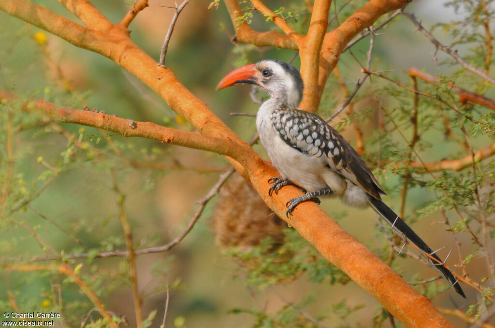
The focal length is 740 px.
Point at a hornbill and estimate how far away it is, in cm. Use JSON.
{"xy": [315, 152], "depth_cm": 84.6}
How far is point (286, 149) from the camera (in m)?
0.851
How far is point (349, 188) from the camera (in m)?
0.874
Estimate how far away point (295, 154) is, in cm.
84.4
